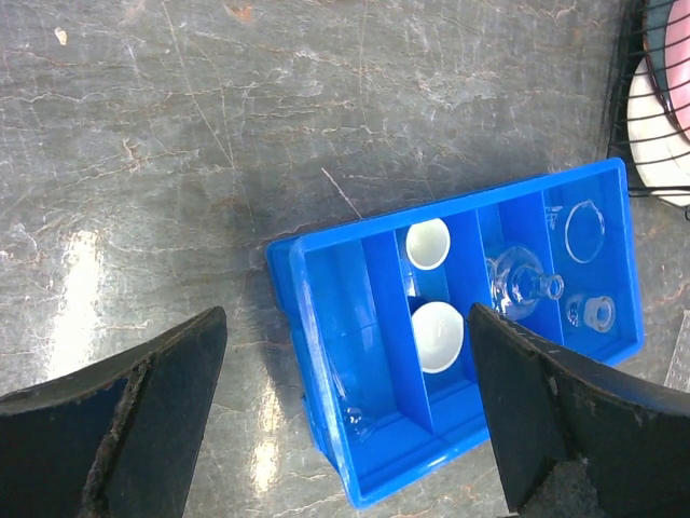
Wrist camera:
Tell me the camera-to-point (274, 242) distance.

34.2cm from the camera.

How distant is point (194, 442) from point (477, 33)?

It's about 45.1cm.

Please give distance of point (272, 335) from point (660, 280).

~55.2cm

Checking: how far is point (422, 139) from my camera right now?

About 40.4cm.

